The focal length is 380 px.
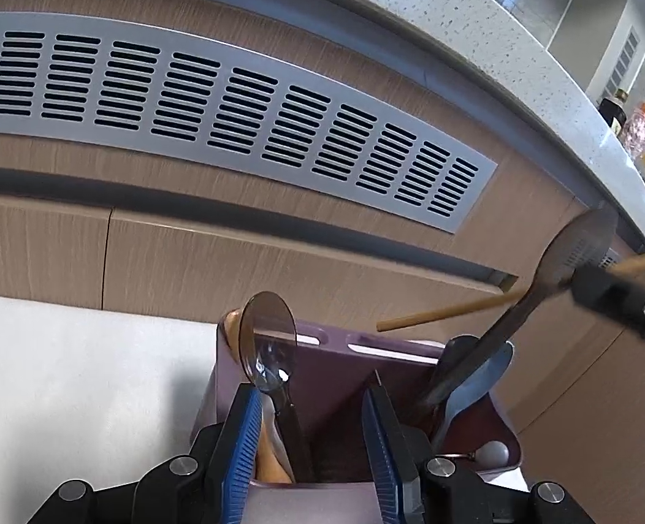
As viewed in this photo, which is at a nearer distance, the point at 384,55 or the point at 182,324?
the point at 384,55

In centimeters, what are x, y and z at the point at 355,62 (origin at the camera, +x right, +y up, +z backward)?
(2.2, 13.0, -22.0)

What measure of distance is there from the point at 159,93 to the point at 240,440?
7.71 inches

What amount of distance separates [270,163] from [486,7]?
0.18 m

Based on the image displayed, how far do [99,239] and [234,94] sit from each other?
14.0 centimetres

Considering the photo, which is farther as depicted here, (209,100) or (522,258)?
(522,258)

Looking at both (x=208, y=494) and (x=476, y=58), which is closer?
(x=208, y=494)

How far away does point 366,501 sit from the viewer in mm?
158

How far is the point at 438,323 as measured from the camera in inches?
16.61

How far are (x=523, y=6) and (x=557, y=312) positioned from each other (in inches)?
31.88

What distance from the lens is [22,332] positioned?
0.702ft

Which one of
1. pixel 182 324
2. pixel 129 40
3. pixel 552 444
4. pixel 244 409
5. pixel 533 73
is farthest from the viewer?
pixel 552 444

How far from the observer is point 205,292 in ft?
0.97

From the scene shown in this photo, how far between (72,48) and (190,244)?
16.6 centimetres

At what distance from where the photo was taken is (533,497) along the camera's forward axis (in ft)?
0.20

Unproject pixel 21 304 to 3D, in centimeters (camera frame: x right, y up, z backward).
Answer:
(-24.2, -2.8, -23.1)

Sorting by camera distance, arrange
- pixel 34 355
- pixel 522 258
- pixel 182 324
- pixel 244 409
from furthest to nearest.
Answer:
pixel 522 258
pixel 182 324
pixel 34 355
pixel 244 409

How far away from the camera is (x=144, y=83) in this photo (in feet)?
0.61

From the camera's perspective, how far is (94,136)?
0.634 feet

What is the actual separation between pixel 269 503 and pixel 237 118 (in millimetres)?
212

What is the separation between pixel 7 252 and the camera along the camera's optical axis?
0.692 ft

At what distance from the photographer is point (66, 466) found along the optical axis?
0.529 ft

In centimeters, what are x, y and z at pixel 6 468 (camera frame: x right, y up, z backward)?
(-18.6, -11.7, -13.7)
